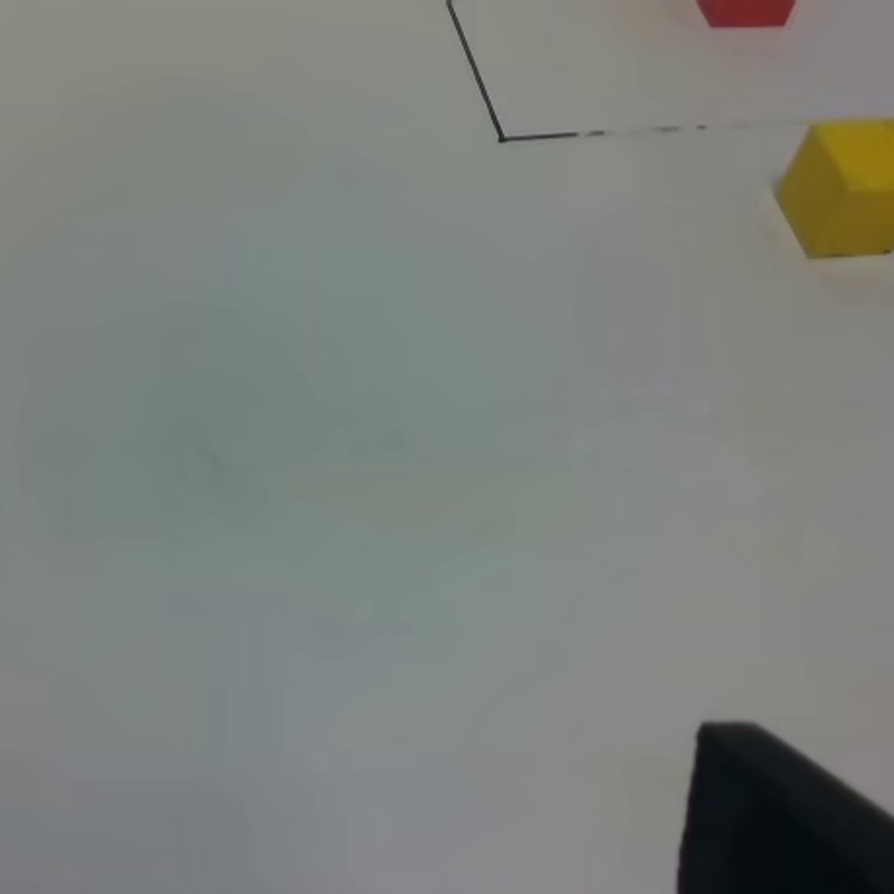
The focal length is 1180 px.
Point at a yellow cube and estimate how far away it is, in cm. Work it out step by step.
Pixel: (844, 193)
Endpoints: (844, 123), (844, 256)
Apparent span = 256 - 123 = 133 px
Physical span ≈ 5.3 cm
Distance = focal length × physical span / apparent span = 1180 × 5.3 / 133 = 47.0 cm
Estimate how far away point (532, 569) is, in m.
0.396
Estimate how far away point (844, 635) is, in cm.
38.9
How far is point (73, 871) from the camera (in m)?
0.327
